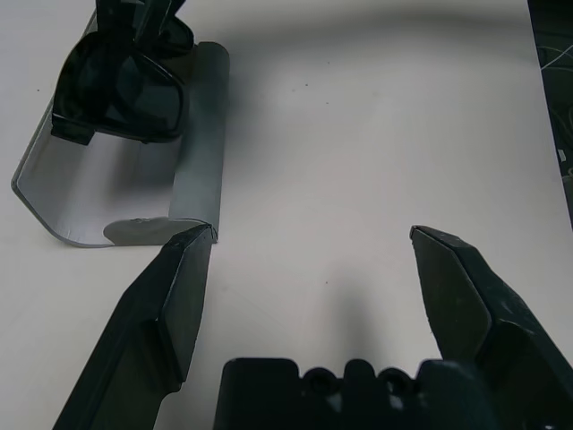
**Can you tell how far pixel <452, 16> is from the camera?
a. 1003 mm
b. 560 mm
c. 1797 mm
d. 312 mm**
d

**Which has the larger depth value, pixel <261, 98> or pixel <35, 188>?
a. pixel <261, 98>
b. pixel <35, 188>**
a

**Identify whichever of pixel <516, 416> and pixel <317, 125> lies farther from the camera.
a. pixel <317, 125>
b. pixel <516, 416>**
a

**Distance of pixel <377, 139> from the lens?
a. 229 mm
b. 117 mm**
a

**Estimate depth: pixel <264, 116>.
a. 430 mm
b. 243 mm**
b

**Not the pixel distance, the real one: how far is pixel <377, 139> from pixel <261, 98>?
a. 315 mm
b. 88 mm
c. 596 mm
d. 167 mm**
b

